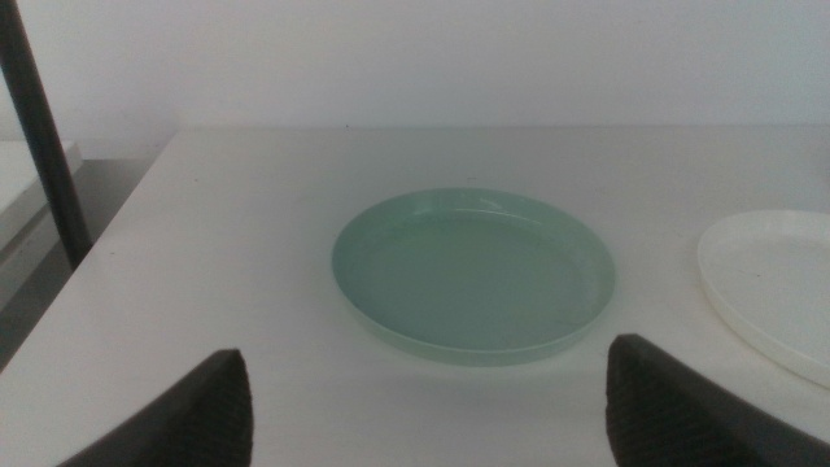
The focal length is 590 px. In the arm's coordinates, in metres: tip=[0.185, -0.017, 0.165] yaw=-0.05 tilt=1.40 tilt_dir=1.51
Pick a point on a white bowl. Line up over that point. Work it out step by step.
White bowl: at (772, 292)
Spot straight below the gripper: below the image
Error right in the image ~ 0.244 m
Error up in the image ~ 0.230 m
Image right, in the arm's axes = (cos(yaw), sin(yaw)) = (cos(-0.05), sin(-0.05)) = (0.999, -0.050)
Image up, in the arm's axes = (-sin(yaw), cos(yaw)) = (0.050, 0.999)
Move = error right * image right + error up * image up = 0.244 * (0.999, -0.050) + 0.230 * (0.050, 0.999) = (0.255, 0.218) m
Goal = tip + move = (0.185, -0.017) + (0.255, 0.218) = (0.440, 0.201) m
Length of the move = sqrt(0.255**2 + 0.218**2) = 0.335 m
Already lined up (within 0.02 m)? 0.335 >= 0.02, so no
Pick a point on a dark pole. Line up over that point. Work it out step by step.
Dark pole: at (40, 131)
Spot straight below the gripper: below the image
Error right in the image ~ -0.236 m
Error up in the image ~ 0.269 m
Image right, in the arm's axes = (cos(yaw), sin(yaw)) = (cos(-0.05), sin(-0.05)) = (0.999, -0.050)
Image up, in the arm's axes = (-sin(yaw), cos(yaw)) = (0.050, 0.999)
Move = error right * image right + error up * image up = -0.236 * (0.999, -0.050) + 0.269 * (0.050, 0.999) = (-0.222, 0.281) m
Goal = tip + move = (0.185, -0.017) + (-0.222, 0.281) = (-0.037, 0.264) m
Length of the move = sqrt((-0.222)**2 + 0.281**2) = 0.358 m
Already lined up (within 0.02 m)? 0.358 >= 0.02, so no
